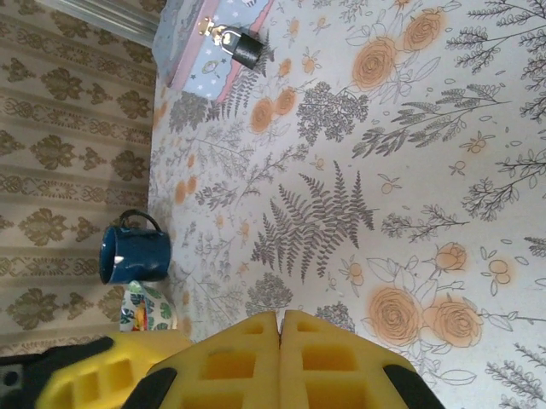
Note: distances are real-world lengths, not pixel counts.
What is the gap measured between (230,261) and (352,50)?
0.256 metres

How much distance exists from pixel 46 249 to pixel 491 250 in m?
0.669

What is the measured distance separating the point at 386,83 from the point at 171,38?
0.978 ft

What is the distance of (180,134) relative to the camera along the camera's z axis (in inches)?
21.80

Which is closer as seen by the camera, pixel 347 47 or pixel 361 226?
pixel 361 226

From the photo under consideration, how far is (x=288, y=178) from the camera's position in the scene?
331mm

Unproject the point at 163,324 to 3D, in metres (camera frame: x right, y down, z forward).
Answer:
(-0.152, 0.162, 0.448)

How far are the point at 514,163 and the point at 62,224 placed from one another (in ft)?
2.238

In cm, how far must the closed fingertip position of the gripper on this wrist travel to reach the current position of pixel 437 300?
15.5

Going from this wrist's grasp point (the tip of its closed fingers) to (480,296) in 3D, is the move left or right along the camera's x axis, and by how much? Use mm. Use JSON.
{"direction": "right", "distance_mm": 117}

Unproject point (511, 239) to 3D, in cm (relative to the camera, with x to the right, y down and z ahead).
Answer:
(13.0, 2.0, 18.2)

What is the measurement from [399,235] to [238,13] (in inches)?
12.33

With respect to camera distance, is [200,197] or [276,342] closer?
[276,342]

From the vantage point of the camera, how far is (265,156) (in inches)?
14.35

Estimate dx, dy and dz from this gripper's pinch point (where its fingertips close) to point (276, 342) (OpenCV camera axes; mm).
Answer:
(-1, -5, -20)

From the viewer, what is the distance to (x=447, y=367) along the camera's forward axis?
19.9 centimetres

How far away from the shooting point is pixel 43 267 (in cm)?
58.1

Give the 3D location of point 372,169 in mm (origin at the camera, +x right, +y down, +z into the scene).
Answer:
(75, -26, 257)

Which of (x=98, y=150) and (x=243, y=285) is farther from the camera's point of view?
(x=98, y=150)

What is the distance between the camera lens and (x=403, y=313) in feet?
0.738

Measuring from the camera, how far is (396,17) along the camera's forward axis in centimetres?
25.6

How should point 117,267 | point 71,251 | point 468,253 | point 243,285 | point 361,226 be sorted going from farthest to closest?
point 71,251 → point 117,267 → point 243,285 → point 361,226 → point 468,253

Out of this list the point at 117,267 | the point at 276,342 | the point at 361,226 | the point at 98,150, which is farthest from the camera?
the point at 98,150

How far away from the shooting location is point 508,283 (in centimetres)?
18.0

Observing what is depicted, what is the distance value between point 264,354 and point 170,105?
2.003 ft

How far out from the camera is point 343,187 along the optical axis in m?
0.277

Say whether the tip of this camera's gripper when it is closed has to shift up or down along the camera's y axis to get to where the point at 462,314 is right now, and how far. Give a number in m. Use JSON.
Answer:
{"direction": "down", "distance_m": 0.030}
